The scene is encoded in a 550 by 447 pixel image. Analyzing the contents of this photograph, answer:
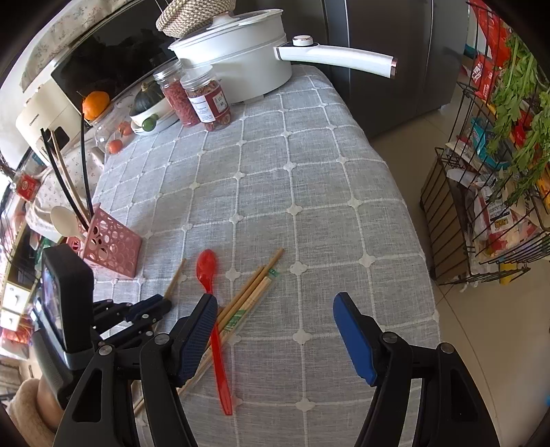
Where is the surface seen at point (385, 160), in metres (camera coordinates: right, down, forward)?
(0.354, -0.265, 0.588)

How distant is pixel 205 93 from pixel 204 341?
340 millimetres

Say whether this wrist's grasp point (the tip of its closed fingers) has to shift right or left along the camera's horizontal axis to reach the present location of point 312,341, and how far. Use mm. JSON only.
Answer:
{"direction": "right", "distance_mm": 33}

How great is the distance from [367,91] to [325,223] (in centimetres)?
46.2

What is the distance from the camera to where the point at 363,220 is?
0.217 meters

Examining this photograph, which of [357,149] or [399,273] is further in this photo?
[357,149]

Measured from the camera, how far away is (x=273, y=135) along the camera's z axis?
0.298 m

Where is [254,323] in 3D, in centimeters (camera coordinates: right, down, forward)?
(-2.2, 8.1, 20.0)

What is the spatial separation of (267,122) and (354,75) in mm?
281

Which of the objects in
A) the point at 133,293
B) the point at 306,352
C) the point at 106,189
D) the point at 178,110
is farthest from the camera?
the point at 106,189

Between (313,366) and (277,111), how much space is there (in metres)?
0.373

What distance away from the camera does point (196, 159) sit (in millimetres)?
315

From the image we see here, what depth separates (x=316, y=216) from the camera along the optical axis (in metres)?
0.232

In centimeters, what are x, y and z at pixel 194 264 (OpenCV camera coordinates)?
(-9.8, 2.7, 24.0)

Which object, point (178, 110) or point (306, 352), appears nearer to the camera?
point (306, 352)

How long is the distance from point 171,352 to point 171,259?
0.681 feet

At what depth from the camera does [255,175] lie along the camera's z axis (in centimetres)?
27.4

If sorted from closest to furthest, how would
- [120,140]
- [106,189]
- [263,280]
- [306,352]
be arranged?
1. [306,352]
2. [263,280]
3. [106,189]
4. [120,140]

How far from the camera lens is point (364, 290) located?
189 millimetres

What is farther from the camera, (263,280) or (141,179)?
(141,179)

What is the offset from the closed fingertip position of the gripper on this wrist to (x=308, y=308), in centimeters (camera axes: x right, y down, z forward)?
(3.0, 2.8, 6.6)

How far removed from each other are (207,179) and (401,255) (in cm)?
27.2

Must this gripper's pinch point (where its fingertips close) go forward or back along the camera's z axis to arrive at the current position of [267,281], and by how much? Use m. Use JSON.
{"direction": "forward", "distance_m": 0.081}

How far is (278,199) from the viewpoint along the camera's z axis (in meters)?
0.251

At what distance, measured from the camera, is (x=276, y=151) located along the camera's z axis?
284 millimetres

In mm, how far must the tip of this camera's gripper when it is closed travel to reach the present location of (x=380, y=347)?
73

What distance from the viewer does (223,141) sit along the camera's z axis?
1.043 ft
